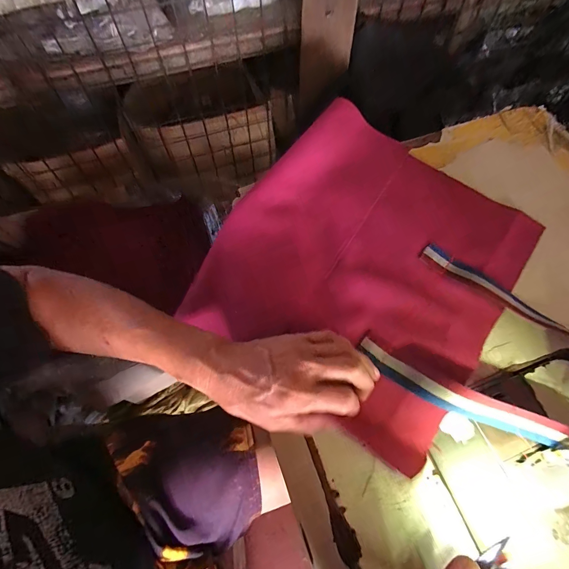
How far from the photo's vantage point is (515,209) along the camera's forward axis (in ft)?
1.284

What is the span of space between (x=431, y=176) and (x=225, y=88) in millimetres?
651

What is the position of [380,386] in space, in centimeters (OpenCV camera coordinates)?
(8.8, 9.4, 30.0)

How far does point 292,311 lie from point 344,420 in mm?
116

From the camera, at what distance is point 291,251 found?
362mm

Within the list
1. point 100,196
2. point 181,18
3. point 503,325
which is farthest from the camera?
point 100,196

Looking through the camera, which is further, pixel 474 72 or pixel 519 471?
pixel 474 72

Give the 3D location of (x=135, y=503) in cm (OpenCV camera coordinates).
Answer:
(-16.1, 23.6, 35.1)

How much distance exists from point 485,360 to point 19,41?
87.9 centimetres

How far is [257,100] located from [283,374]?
2.694 feet

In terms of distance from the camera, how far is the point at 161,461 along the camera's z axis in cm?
37.4

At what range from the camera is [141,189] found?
2.877 feet

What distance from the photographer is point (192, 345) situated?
0.287 m

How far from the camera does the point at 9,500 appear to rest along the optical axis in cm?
23.6

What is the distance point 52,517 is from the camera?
0.257 metres

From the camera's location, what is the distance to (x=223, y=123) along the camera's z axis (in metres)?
0.857

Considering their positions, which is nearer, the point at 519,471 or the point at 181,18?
the point at 519,471

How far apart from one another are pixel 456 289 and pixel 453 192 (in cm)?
12.5

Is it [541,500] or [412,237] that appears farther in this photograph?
[412,237]

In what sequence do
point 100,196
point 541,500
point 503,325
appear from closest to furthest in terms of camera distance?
point 541,500 → point 503,325 → point 100,196

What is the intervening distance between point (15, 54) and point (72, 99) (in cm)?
10.8

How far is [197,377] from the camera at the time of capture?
0.900ft

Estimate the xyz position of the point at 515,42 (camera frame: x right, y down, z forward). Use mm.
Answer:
(909, -954, 1282)
